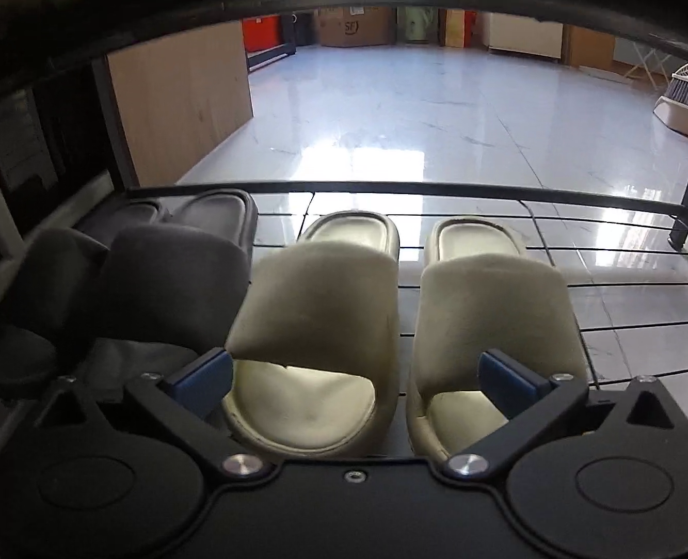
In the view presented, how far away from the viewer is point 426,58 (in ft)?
5.15

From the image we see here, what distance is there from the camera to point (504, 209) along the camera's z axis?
0.48 m

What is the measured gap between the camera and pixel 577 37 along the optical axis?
156.5 centimetres

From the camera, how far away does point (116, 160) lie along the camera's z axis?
1.390ft

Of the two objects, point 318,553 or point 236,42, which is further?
point 236,42

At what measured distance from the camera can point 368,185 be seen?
514 mm

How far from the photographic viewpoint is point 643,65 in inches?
56.46

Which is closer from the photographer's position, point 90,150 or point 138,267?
point 138,267

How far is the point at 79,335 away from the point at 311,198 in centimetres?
36.8

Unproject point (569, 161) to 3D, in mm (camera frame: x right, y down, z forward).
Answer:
(426, -222, 612)

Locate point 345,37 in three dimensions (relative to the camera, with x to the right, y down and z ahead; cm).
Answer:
(-0.5, -144.7, 197.9)

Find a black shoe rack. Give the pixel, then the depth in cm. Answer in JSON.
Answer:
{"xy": [665, 317], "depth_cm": 31.0}

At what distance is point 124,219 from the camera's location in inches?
15.43

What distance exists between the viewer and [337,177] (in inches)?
22.84

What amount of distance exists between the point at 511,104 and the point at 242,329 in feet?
3.32

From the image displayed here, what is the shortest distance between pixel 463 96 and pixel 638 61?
1.62 m

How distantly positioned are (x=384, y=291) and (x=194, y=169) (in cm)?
56.8

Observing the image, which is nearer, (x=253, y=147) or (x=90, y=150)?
(x=90, y=150)
